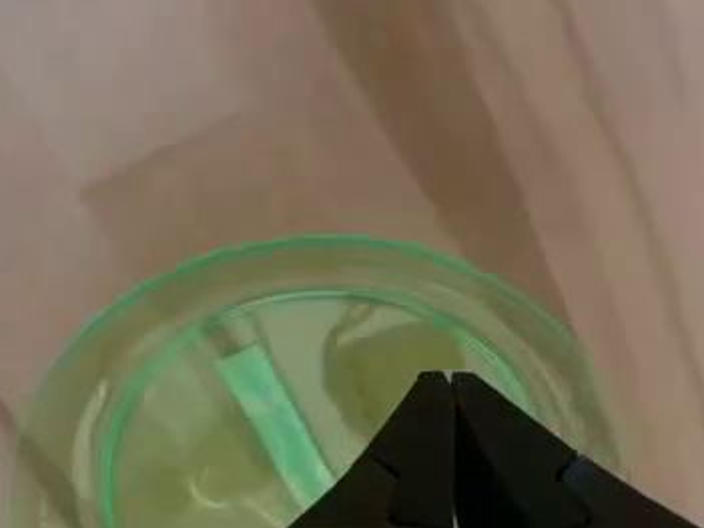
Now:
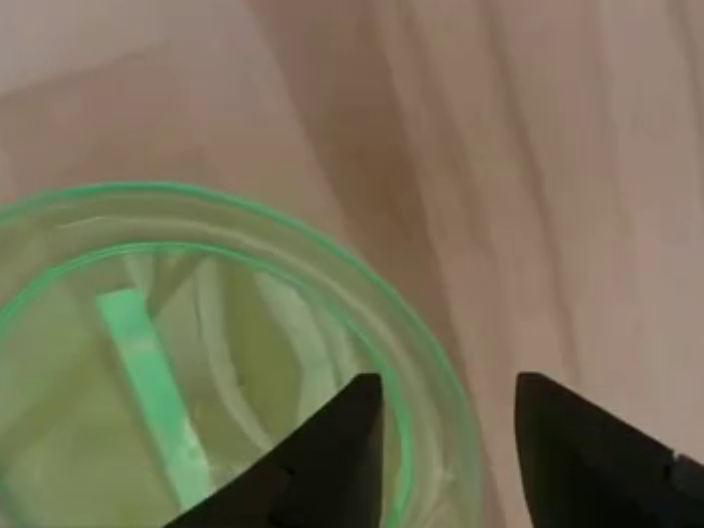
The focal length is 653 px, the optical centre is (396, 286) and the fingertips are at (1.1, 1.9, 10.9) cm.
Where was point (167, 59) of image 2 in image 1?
[262, 112]
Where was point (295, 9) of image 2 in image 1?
[378, 38]
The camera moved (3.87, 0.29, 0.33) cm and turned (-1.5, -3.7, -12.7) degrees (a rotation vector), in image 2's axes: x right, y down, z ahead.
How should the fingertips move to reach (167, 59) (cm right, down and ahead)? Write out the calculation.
In image 1: (262, 112)
Lens distortion: small
Without the rotation = (262, 112) rotated by (1.5, 3.7, 12.7) degrees = (347, 75)
Disparity in x = 347 - 167 = 180 px
Pixels from centre = 347 - 396 = -49 px
Depth = (focal length * move right - pixels from centre * move ahead) / disparity = (653 * 3.87 - (-49) * 0.33) / 180 = (2527.11 - (-16.17)) / 180 = 2543.28 / 180 = 14.1 cm
Right of the camera = (x - centre x) * depth / focal length = (167 - 396) * 14.1 / 653 = -4.9 cm
Down from the camera = (y - centre y) * depth / focal length = (59 - 286) * 14.1 / 653 = -4.9 cm
Offset = (right, down, depth) - fingertips = (-4.9, -4.9, 14.1) - (1.1, 1.9, 10.9) = (-6.0, -6.8, 3.2) cm
If I closed now, would that point be between the fingertips? no
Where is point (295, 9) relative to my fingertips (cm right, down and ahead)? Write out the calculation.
In image 1: (378, 38)
Lens distortion: small
Without the rotation = (378, 38) rotated by (1.5, 3.7, 12.7) degrees = (478, 24)
Disparity in x = 478 - 295 = 183 px
Pixels from centre = 478 - 396 = 82 px
Depth = (focal length * move right - pixels from centre * move ahead) / disparity = (653 * 3.87 - 82 * 0.33) / 183 = (2527.11 - 27.06) / 183 = 2500.05 / 183 = 13.7 cm
Right of the camera = (x - centre x) * depth / focal length = (295 - 396) * 13.7 / 653 = -2.1 cm
Down from the camera = (y - centre y) * depth / focal length = (9 - 286) * 13.7 / 653 = -5.8 cm
Offset = (right, down, depth) - fingertips = (-2.1, -5.8, 13.7) - (1.1, 1.9, 10.9) = (-3.2, -7.7, 2.8) cm
If I closed now, would that point be between the fingertips? no
